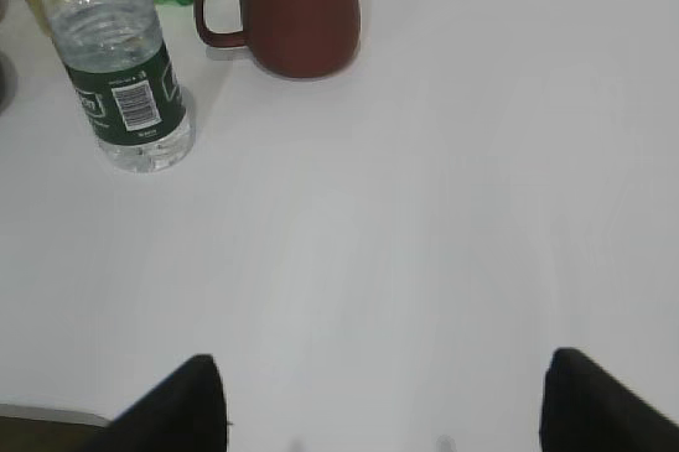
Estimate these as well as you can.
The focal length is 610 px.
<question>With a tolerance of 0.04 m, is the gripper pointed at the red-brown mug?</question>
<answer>Nope.</answer>
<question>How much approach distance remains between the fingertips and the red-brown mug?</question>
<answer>That'd be 0.302 m.</answer>
